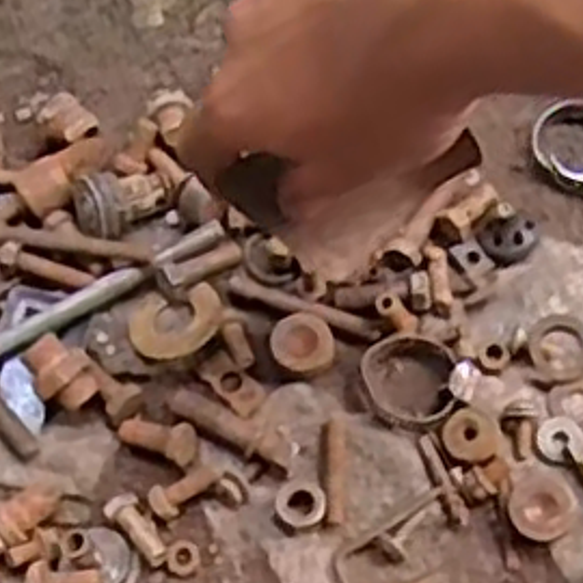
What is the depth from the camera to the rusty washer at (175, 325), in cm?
50.7
